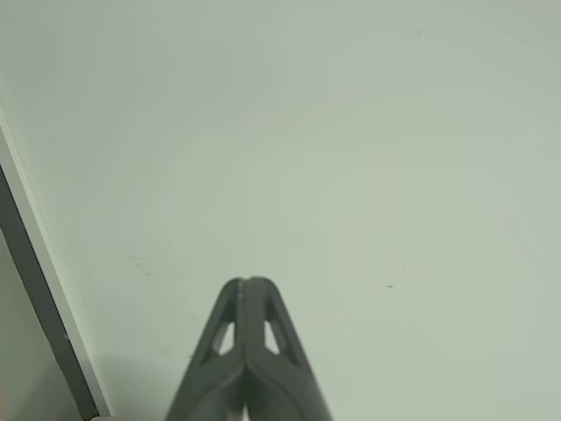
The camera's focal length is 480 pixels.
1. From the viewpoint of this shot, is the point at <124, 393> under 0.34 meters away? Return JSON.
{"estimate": false}
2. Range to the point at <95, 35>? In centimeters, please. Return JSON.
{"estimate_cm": 59.1}
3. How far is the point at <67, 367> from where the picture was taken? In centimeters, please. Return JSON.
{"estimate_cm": 78.9}
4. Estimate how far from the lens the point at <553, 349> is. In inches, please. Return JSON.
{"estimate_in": 27.3}
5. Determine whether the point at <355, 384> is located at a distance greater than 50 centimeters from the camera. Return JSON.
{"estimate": true}
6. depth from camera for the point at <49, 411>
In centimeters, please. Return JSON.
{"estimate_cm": 76.2}
